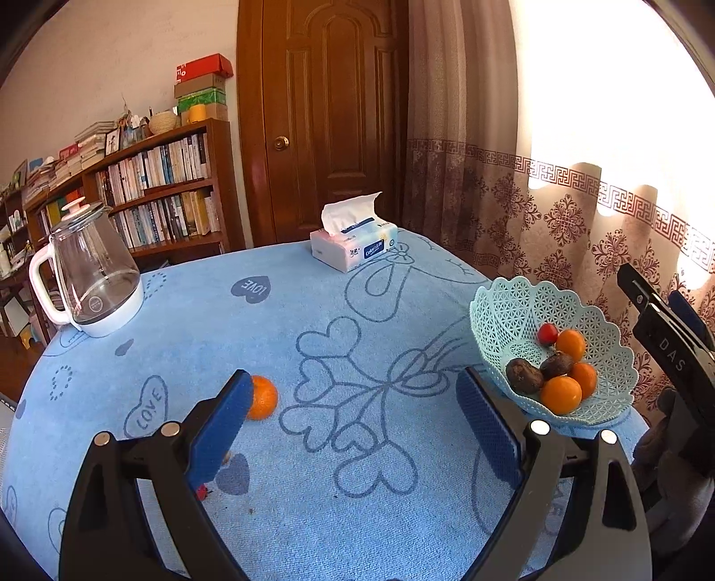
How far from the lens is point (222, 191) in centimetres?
102.9

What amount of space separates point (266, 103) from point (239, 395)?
1.38 m

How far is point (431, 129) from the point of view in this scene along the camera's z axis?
854 mm

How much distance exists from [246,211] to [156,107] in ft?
2.53

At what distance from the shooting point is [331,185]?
128.5cm

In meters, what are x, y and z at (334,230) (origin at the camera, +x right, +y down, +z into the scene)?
(-0.034, -0.104, 0.435)

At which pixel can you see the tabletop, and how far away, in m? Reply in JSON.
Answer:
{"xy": [313, 514], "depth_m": 0.148}

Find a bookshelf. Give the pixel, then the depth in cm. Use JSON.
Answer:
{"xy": [148, 197], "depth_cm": 96.1}

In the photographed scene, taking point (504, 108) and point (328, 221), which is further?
point (504, 108)

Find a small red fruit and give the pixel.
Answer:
[202,492]

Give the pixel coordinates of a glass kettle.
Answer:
(92,277)

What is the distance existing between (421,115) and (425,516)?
3.783 feet

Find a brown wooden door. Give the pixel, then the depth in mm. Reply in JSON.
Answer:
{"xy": [331, 121], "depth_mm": 1120}

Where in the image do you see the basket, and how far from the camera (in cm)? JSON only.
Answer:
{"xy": [514, 309], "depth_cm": 30.4}

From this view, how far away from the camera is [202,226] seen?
108.7 centimetres

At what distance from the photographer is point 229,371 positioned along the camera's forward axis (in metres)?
0.26

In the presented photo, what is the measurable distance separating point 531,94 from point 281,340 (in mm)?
855

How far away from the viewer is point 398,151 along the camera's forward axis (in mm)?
1229

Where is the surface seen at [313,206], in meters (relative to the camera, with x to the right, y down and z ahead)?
(-0.209, -0.444, 1.330)

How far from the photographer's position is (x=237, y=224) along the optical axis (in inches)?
49.01

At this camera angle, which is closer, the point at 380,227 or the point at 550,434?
the point at 550,434

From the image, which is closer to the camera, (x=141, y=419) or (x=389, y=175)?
(x=141, y=419)

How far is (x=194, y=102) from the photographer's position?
32.70 inches
